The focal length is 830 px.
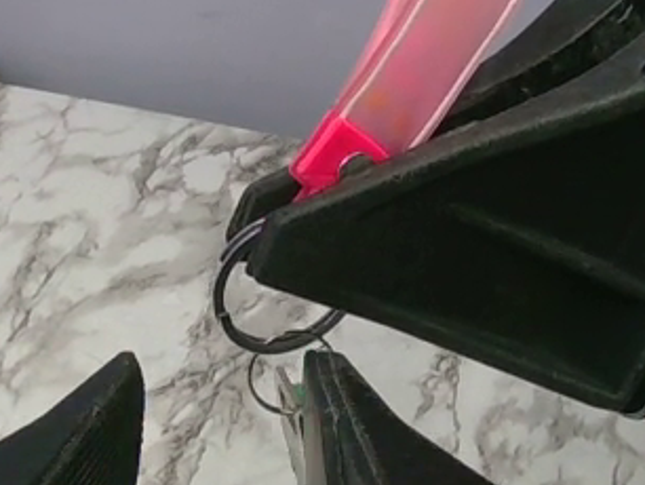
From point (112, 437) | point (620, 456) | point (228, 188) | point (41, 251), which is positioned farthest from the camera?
point (228, 188)

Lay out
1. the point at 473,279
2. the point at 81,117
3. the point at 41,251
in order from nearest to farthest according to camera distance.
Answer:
the point at 473,279 → the point at 41,251 → the point at 81,117

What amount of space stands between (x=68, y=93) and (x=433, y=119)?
0.752 m

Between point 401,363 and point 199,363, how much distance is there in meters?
0.125

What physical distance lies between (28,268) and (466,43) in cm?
49.1

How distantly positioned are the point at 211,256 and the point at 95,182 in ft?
0.457

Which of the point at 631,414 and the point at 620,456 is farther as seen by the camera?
the point at 620,456

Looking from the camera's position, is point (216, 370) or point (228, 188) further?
point (228, 188)

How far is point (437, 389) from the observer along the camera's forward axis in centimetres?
49.5

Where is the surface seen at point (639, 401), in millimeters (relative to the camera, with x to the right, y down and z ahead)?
(61, 31, 164)

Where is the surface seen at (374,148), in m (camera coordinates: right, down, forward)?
(0.009, -0.017, 0.149)

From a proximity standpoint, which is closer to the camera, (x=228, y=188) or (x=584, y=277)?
(x=584, y=277)

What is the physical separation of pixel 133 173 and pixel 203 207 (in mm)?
78

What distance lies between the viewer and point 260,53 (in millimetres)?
731

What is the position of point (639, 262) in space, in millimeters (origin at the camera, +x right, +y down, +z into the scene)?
(61, 4, 164)

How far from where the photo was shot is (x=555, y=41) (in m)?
0.173

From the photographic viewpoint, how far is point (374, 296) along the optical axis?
0.491ft

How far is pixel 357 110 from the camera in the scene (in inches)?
5.73

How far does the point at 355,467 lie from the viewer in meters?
0.092

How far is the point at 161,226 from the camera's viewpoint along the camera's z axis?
0.614m

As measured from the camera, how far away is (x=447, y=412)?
48.1cm

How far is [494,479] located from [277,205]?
338mm

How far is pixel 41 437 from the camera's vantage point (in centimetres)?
9.8
